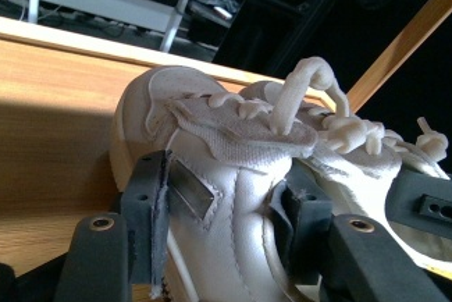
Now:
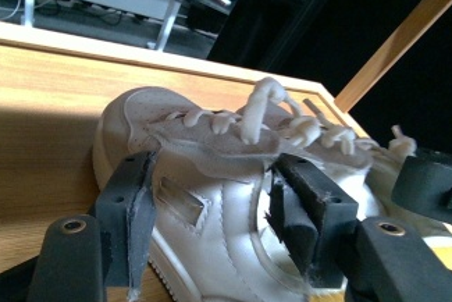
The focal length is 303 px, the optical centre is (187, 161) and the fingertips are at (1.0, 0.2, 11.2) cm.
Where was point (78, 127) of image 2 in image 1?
[70, 121]
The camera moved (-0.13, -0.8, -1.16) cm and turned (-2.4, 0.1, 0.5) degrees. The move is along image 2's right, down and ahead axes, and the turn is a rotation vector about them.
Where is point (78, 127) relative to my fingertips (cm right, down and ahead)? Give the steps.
In image 1: (70, 121)
Lens distortion: small
Without the rotation = (70, 121) rotated by (2.4, -0.1, -0.5) degrees = (68, 109)
Disparity in y = 109 − 127 = -18 px
Pixels from centre = 109 − 161 = -52 px
Depth = (focal length × move down − pixels from centre × move ahead) / disparity = (303 × (-0.8) − (-52) × (-1.16)) / (-18) = (-242.4 − 60.32) / (-18) = -302.72 / (-18) = 16.8 cm
Right of the camera = (x − centre x) × depth / focal length = (78 − 187) × 16.8 / 303 = -6.0 cm
Down from the camera = (y − centre y) × depth / focal length = (127 − 161) × 16.8 / 303 = -1.9 cm
From the fingertips = (right, down, depth) − fingertips = (-6.0, -1.9, 16.8) − (1.0, 0.2, 11.2) = (-7.0, -2.1, 5.6) cm
If I closed now, would that point be between the fingertips? no
